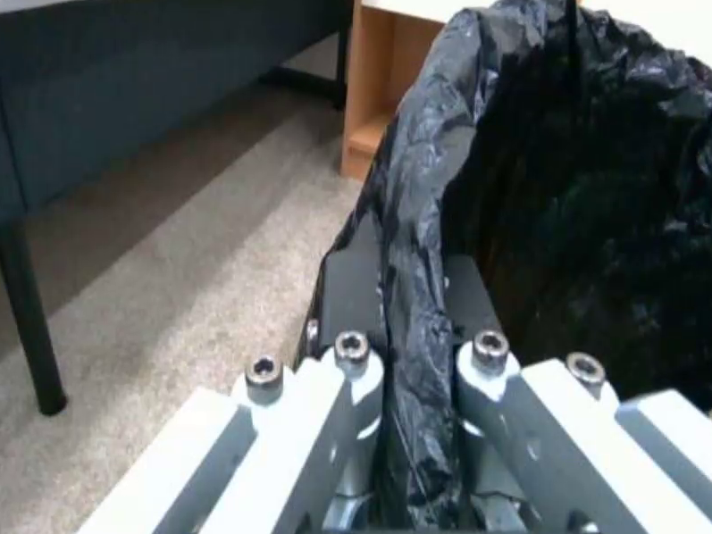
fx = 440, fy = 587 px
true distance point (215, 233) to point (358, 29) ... 39 cm
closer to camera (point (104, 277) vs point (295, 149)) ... point (104, 277)
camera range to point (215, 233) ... 75 cm
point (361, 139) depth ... 93 cm
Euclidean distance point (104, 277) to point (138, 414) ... 22 cm
